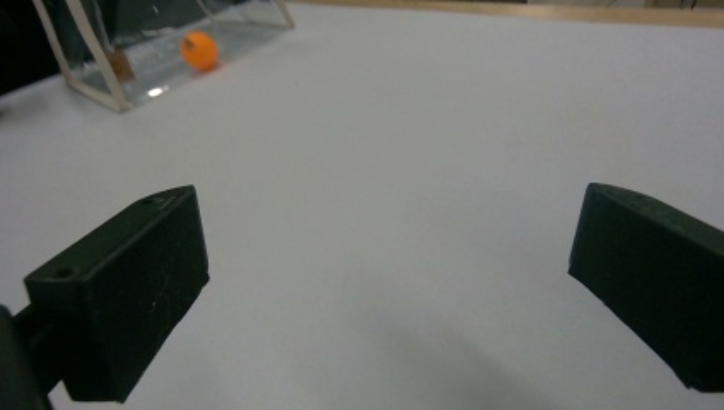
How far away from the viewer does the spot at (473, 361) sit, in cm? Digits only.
13.5

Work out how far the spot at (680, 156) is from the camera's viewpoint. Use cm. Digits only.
18.7

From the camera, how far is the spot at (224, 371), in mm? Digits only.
151

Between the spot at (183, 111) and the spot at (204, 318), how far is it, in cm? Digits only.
26.0

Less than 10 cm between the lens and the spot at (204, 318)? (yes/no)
No.

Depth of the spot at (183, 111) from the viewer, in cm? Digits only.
36.4

